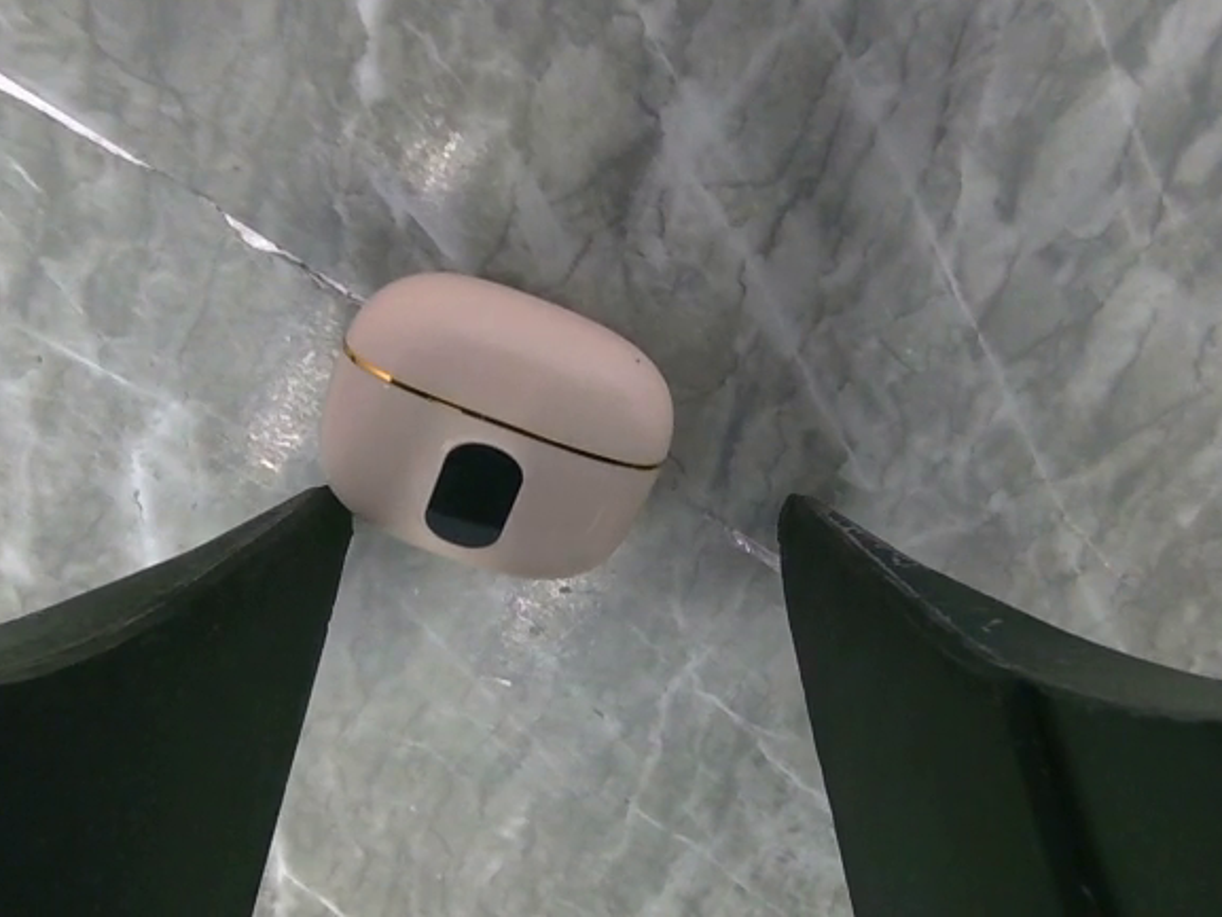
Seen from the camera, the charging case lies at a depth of 4.8 in.
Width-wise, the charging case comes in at 2.1 in.
